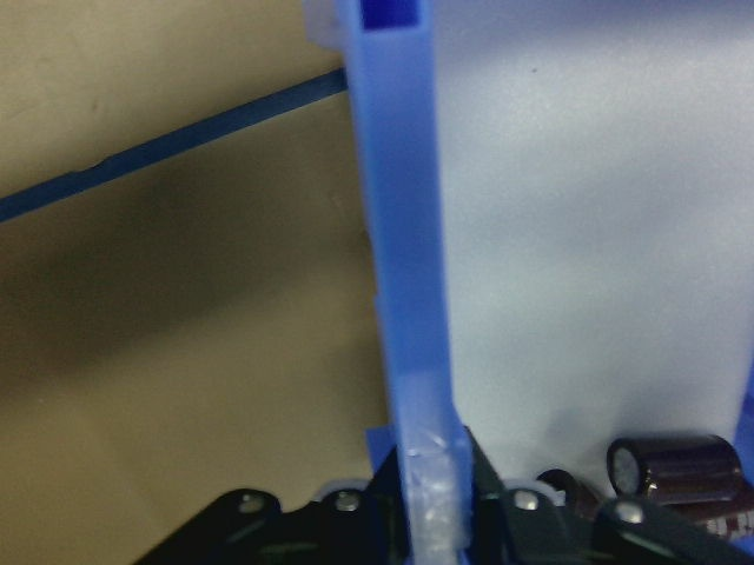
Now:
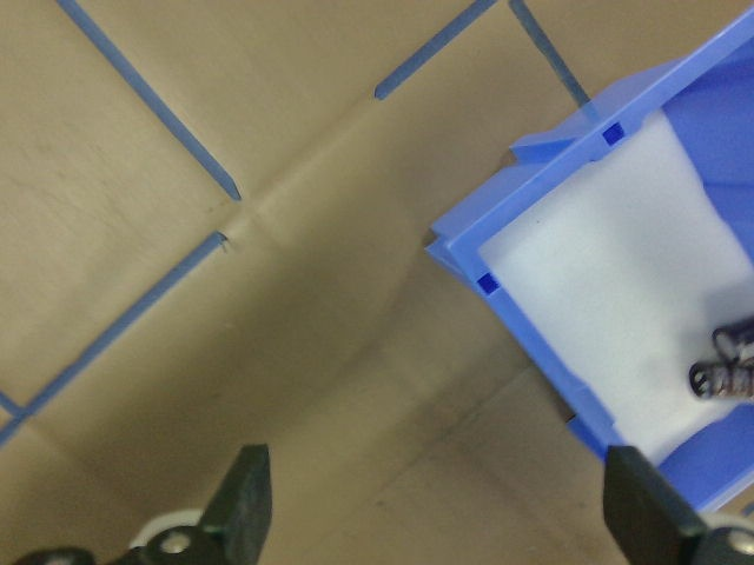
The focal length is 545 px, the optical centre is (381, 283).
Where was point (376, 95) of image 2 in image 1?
out of view
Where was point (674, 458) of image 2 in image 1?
out of view
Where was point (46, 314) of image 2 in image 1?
[108, 70]
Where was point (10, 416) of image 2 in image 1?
out of view
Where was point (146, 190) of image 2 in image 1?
out of view
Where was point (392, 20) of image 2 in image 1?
out of view
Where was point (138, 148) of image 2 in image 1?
out of view
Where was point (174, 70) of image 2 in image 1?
out of view
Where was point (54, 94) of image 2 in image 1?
out of view
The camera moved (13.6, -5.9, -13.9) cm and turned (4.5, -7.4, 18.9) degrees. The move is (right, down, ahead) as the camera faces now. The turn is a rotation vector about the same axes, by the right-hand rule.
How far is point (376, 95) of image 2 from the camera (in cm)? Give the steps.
Match in image 1: out of view, so can't triangulate
Estimated depth ≈ 38.9 cm
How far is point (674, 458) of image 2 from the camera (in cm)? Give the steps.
Match in image 1: out of view, so can't triangulate
Estimated depth ≈ 45.0 cm
